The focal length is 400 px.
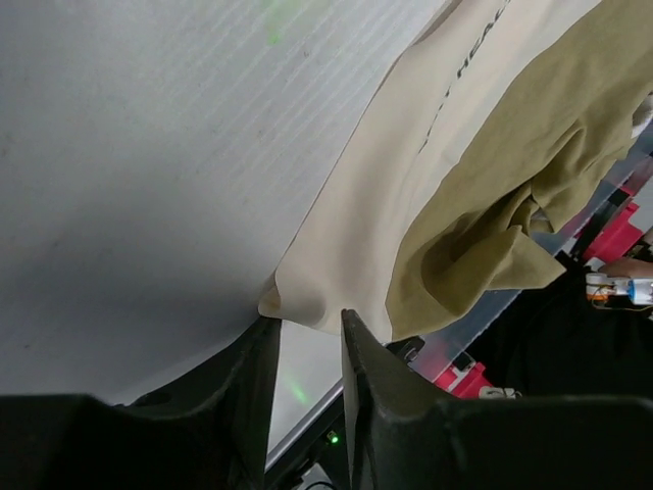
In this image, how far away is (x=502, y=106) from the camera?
16.3 centimetres

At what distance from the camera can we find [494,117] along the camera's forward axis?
164 mm

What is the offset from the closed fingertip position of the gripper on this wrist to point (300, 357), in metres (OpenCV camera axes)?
(-0.008, 0.031, 0.052)

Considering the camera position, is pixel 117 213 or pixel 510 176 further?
pixel 510 176

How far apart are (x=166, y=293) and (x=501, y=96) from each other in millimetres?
144

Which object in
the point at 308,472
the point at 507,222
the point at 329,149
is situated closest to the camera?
the point at 329,149

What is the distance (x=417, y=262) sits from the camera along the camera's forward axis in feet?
0.669

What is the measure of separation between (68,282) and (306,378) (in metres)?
0.173

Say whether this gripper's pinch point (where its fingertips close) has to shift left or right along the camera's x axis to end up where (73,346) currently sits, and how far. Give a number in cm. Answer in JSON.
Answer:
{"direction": "left", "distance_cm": 5.4}

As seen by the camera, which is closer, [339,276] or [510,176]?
[339,276]

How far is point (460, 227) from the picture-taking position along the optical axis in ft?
0.710

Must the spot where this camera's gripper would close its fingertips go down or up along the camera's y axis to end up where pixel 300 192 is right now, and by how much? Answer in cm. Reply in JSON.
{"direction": "up", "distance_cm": 4.0}

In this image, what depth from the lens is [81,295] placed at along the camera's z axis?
0.086 metres

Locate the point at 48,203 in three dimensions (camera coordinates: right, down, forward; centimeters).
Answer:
(-5.0, -0.8, 6.8)

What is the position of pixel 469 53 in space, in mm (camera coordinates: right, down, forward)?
(42, -60, 122)

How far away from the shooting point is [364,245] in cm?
14.4

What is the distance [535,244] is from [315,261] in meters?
0.159

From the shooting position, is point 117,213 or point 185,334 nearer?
point 117,213

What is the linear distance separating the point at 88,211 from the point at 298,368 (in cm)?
15.6

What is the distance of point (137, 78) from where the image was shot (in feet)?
0.213

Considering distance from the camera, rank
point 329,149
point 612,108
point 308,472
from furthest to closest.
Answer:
point 308,472
point 612,108
point 329,149

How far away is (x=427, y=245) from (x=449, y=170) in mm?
45

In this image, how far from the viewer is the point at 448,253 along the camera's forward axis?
0.738 ft

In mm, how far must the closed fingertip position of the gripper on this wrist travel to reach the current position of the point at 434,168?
74

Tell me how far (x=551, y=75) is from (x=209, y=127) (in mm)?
146

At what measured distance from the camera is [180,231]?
93 mm

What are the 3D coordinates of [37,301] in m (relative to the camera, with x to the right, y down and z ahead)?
(-0.060, 0.011, 0.079)
